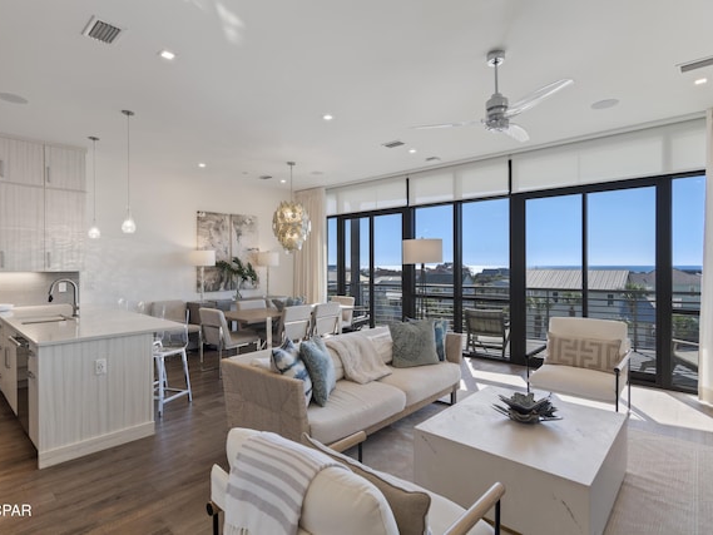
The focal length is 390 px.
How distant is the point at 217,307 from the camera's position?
6352 mm

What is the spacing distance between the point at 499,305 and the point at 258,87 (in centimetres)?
449

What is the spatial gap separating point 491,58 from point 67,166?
5.25 m

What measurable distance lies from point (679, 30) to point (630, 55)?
1.13 ft

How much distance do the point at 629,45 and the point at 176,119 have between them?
164 inches

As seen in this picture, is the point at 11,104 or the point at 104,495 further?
the point at 11,104

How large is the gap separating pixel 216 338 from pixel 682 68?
5382mm

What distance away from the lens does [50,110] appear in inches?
152

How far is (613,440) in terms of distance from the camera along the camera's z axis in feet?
7.61

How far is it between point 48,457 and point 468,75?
4370 mm

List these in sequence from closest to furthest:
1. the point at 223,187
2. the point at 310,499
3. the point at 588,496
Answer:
the point at 310,499, the point at 588,496, the point at 223,187

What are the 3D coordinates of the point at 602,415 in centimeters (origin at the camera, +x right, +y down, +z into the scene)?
(167, 101, 270)

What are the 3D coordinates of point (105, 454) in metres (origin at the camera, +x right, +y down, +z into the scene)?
(-1.91, 1.42, 2.88)

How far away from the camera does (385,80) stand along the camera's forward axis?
338 centimetres

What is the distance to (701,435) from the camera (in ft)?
11.2

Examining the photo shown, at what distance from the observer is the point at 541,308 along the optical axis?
221 inches

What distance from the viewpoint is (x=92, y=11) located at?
2.35 m

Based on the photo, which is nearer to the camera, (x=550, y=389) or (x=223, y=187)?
(x=550, y=389)

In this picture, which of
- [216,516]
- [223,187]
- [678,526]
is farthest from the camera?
[223,187]

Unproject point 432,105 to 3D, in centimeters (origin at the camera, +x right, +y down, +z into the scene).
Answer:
(77, -164, 395)

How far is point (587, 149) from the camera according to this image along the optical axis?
5095mm

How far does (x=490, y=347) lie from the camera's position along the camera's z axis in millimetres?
6041

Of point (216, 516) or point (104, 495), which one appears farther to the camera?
point (104, 495)
